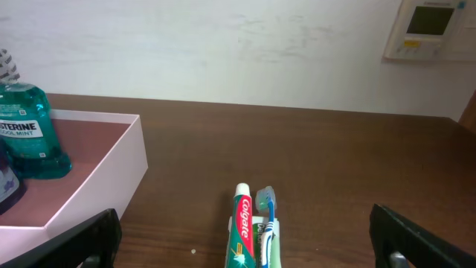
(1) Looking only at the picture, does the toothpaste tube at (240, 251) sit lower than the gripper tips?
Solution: yes
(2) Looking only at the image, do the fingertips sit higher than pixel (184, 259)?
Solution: yes
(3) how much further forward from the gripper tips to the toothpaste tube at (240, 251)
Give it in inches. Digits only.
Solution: 3.2
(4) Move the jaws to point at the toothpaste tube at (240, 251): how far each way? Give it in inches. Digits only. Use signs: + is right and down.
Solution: 0.1, 4.5
